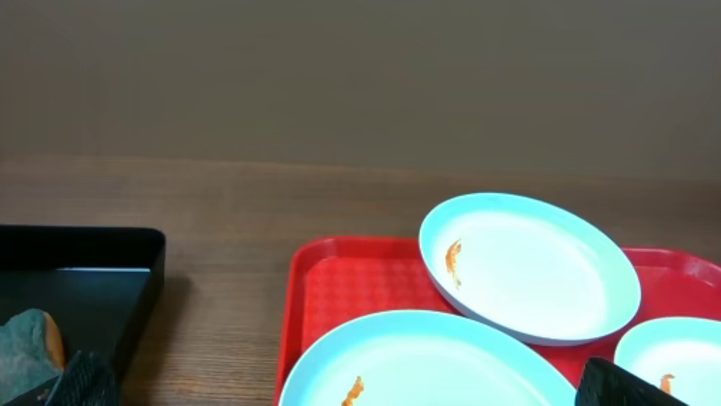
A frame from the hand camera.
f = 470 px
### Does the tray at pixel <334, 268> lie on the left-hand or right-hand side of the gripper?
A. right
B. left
B

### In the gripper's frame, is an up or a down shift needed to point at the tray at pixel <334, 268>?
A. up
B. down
B

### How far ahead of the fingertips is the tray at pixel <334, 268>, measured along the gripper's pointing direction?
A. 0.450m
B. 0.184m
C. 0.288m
C

